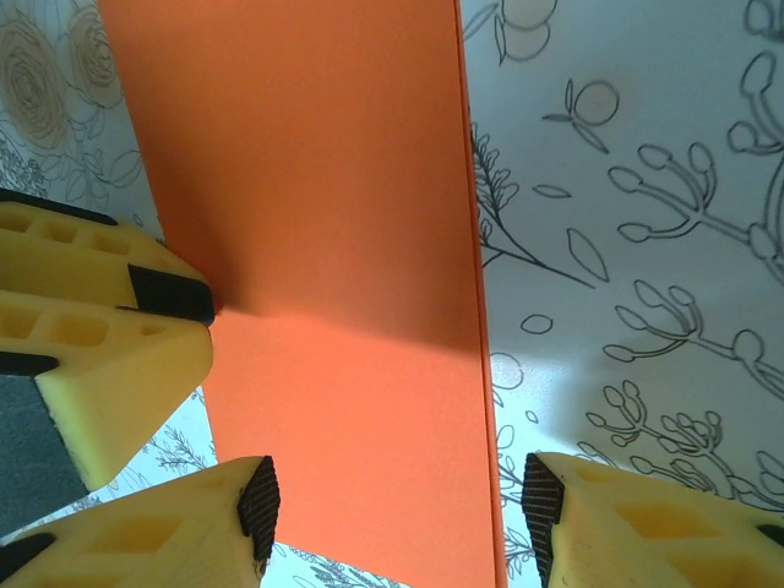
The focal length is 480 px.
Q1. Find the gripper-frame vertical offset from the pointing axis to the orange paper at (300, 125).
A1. up by 60 mm

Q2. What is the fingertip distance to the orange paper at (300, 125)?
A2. 78 mm

